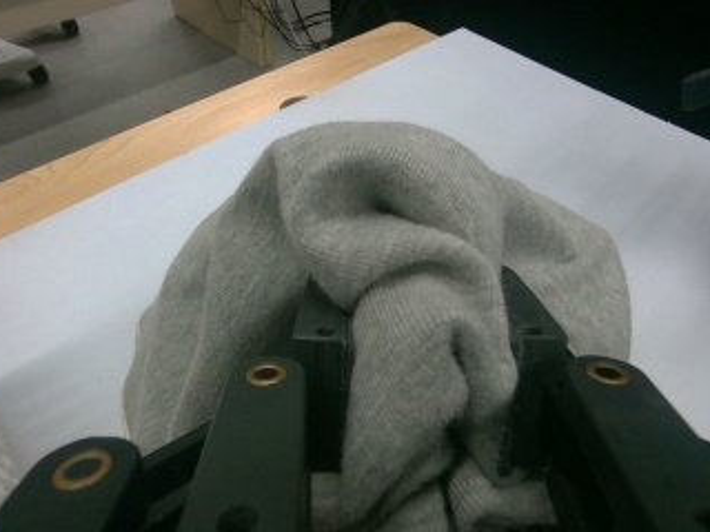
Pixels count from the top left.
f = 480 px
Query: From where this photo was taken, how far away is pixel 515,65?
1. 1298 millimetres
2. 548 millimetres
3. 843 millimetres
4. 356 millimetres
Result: 2
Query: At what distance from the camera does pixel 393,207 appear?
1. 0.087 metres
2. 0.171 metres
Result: 1
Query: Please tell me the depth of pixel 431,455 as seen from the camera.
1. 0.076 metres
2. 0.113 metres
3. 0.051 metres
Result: 1
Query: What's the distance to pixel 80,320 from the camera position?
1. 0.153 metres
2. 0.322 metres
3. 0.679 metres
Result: 2
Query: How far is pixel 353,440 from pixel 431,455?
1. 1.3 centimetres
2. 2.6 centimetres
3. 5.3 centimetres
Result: 1
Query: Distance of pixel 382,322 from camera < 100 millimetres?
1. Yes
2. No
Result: 1
